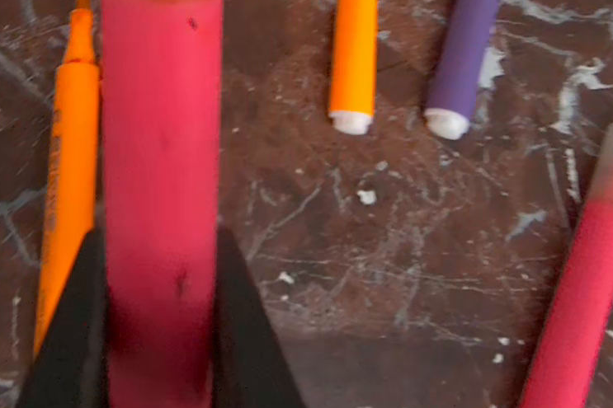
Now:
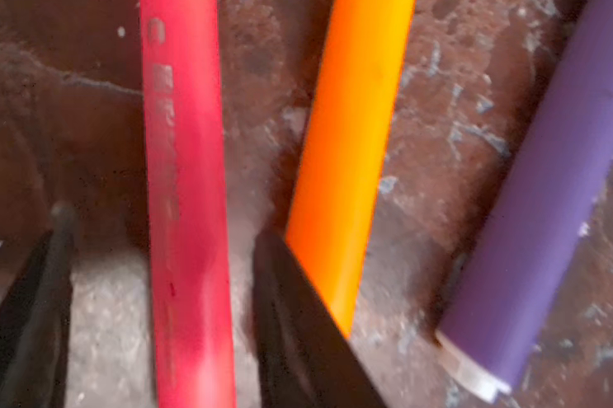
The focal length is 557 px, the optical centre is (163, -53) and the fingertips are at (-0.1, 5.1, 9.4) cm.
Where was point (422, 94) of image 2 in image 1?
out of view
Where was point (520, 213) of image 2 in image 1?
[455, 44]
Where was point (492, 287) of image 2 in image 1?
[447, 78]
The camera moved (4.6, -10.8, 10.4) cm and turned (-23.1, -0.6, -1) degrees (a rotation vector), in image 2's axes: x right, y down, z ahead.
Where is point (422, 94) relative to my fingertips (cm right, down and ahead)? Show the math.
In image 1: out of view, so can't triangulate
Estimated depth ≈ 12.6 cm
Right of the camera ≈ 5.9 cm
Down from the camera ≈ 3.1 cm
From the fingertips = (right, down, depth) - fingertips = (5.9, 3.1, 12.6) - (-0.1, 5.1, 9.4) = (6.0, -2.0, 3.2) cm
Between the fingers? no
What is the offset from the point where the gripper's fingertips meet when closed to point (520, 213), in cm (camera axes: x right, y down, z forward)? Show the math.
In image 1: (455, 44)
Lens distortion: small
Corrected for the turn = (455, 44) rotated by (23.1, 0.6, 1) degrees = (466, -179)
Disparity in y = -179 - 213 = -392 px
Pixels from centre = -179 - (-53) = -126 px
Depth = (focal length · move down - pixels from centre · move ahead) / disparity = (557 · (-10.8) - (-126) · 10.4) / (-392) = (-6015.6 - (-1310.4)) / (-392) = -4705.2 / (-392) = 12.0 cm
Right of the camera ≈ 7.7 cm
Down from the camera ≈ 5.4 cm
From the fingertips = (right, down, depth) - fingertips = (7.7, 5.4, 12.0) - (-0.1, 5.1, 9.4) = (7.8, 0.3, 2.6) cm
Between the fingers? no
